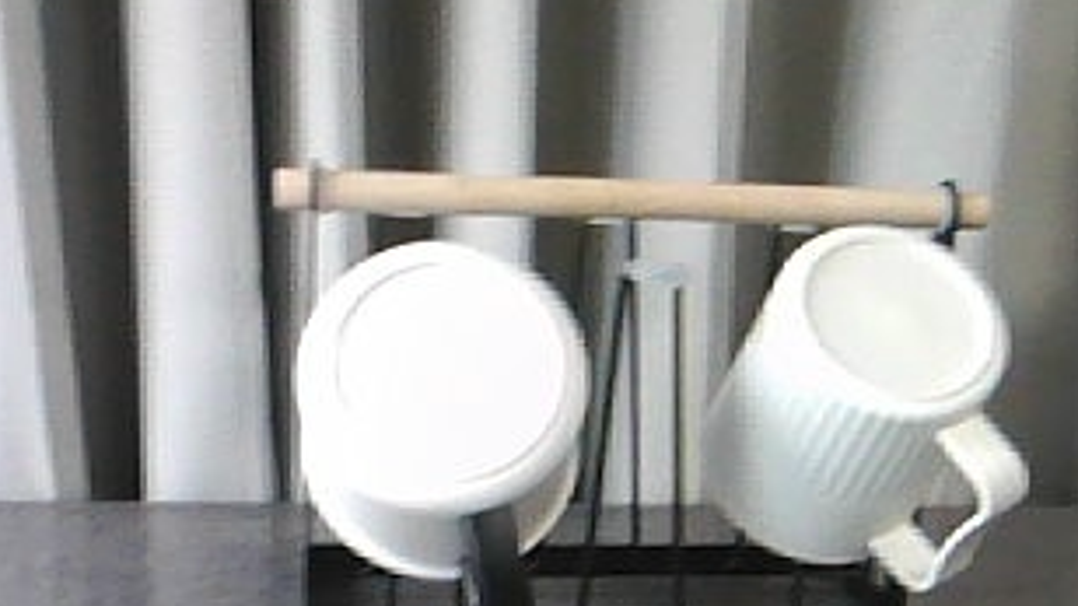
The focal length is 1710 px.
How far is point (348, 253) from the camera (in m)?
0.692
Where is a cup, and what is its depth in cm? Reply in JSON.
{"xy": [869, 359], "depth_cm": 52.6}
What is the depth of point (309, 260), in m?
0.697
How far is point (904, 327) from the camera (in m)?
0.533
